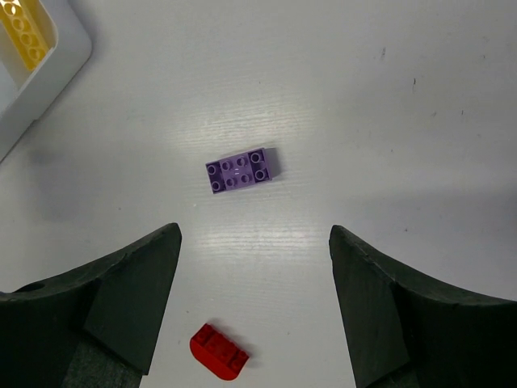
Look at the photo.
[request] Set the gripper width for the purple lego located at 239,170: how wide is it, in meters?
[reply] approximately 0.031 m
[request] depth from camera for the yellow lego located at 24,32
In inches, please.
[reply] approximately 14.0 in
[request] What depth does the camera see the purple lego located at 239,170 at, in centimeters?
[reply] approximately 30.4 cm
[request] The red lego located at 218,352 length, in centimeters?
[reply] approximately 6.1 cm
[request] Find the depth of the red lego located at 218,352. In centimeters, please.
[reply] approximately 34.2 cm
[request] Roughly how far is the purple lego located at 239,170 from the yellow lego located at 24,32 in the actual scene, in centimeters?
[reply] approximately 29.9 cm
